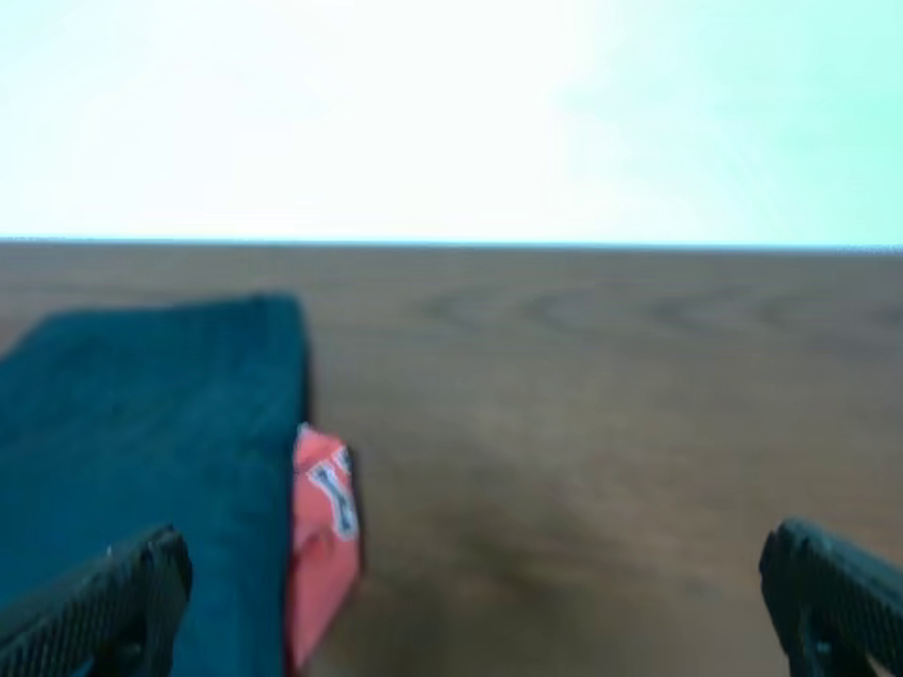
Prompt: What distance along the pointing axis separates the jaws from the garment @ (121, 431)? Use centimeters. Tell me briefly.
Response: It's 23.6 centimeters.

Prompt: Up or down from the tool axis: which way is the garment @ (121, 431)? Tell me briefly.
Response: The gripper should go down.

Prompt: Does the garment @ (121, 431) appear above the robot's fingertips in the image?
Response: Yes.

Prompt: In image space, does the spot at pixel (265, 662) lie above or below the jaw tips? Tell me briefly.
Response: In the photo, the spot at pixel (265, 662) is below the jaw tips.

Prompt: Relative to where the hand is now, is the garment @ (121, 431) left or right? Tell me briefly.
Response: From what I can see, left.

